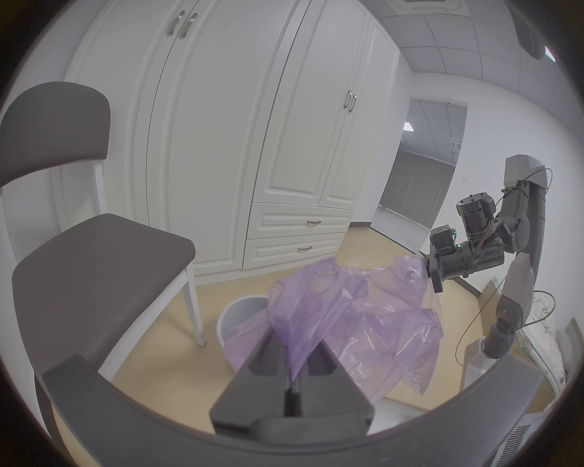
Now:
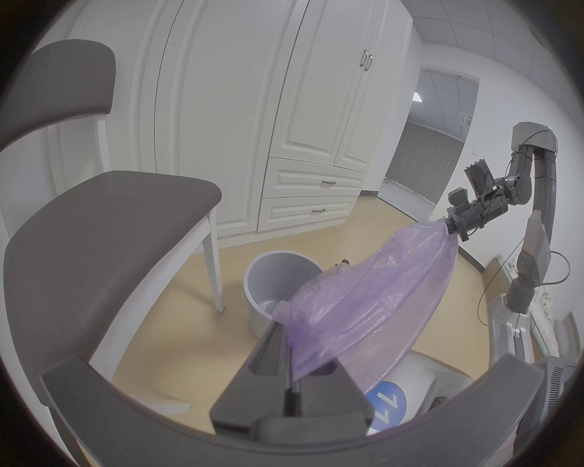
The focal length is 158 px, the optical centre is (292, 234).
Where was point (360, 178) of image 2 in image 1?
[346, 215]
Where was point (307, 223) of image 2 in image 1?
[293, 260]
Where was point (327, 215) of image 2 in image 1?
[313, 251]
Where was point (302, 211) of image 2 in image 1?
[288, 250]
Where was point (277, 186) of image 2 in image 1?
[261, 228]
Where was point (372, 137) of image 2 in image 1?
[358, 175]
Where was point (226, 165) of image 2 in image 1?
[212, 210]
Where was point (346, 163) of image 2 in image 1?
[331, 202]
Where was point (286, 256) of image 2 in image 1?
[262, 300]
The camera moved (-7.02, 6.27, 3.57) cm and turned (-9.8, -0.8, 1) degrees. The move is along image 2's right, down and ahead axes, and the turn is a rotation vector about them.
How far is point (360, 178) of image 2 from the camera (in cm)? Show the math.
In image 1: (346, 215)
Lens distortion: too large to triangulate
Estimated depth ≈ 102.2 cm
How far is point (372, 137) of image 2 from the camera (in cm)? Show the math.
In image 1: (358, 175)
Lens distortion: too large to triangulate
Estimated depth ≈ 83.7 cm
